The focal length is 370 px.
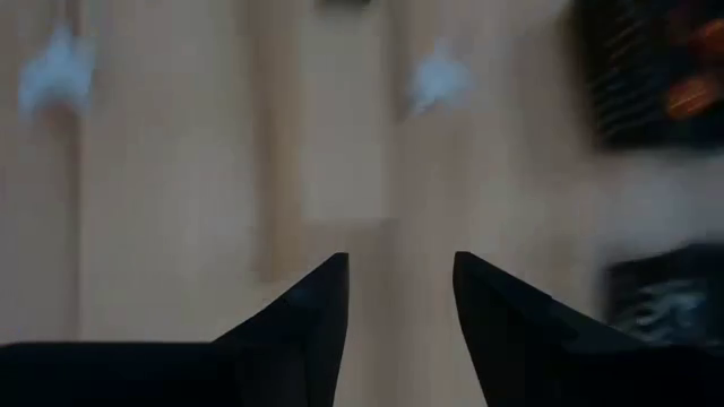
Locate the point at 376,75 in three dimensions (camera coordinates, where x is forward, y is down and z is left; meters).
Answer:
(0.180, -0.064, -0.005)

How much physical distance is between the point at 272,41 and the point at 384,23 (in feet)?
0.185

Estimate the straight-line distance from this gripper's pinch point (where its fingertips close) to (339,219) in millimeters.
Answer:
66

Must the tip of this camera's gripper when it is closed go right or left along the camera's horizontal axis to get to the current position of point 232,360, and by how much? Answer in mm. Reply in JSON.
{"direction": "left", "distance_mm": 24}

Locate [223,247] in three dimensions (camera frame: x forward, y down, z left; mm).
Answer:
(160, 19, 62)

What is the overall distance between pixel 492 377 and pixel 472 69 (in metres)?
0.157

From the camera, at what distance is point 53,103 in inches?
5.97

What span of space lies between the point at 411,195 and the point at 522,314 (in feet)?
0.371

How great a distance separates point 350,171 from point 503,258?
0.292ft

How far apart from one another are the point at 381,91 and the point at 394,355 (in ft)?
0.414

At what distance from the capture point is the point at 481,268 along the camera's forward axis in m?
0.092

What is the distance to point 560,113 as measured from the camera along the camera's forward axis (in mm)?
198

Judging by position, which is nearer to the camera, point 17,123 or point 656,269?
point 17,123

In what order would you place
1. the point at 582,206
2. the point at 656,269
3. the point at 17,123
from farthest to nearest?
the point at 582,206 → the point at 656,269 → the point at 17,123

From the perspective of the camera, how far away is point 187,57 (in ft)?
0.536

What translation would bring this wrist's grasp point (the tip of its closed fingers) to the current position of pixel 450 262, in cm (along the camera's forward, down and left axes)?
(7.0, 1.0, -3.1)

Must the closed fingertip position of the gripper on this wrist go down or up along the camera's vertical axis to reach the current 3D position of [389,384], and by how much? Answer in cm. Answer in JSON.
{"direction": "down", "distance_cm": 6.5}

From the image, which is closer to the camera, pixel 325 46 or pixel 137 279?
pixel 137 279

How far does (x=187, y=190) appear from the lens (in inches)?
6.25

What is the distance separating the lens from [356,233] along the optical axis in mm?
171

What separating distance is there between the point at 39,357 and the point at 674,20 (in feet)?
0.889

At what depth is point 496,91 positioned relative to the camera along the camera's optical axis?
19.2 cm

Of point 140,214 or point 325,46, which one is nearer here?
point 140,214

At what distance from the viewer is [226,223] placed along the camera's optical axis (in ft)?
0.528

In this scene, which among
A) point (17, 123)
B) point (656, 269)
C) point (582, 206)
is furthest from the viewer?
point (582, 206)

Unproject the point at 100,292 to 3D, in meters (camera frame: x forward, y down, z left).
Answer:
(0.149, 0.036, 0.109)

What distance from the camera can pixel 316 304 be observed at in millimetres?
72
